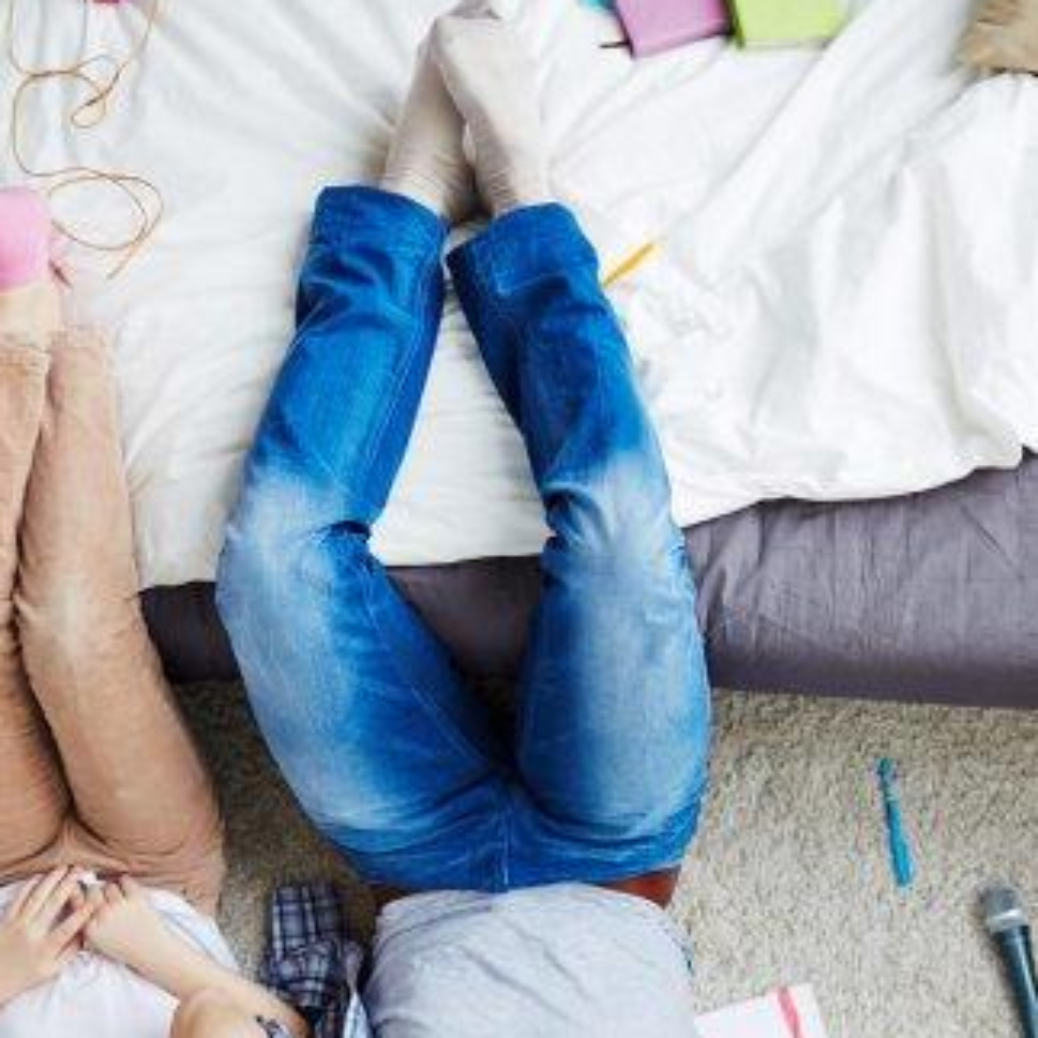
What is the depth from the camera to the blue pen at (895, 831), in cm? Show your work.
Edges: (885, 757), (906, 889)
Actual span across the view ≈ 13.5 cm
Apparent span = √((906 − 885)² + (889 − 757)²) = 134 px
Focal length ≈ 1710 px
Distance from the camera = focal length × actual span / apparent span = 1710 × 13.5 / 134 = 172.3 cm
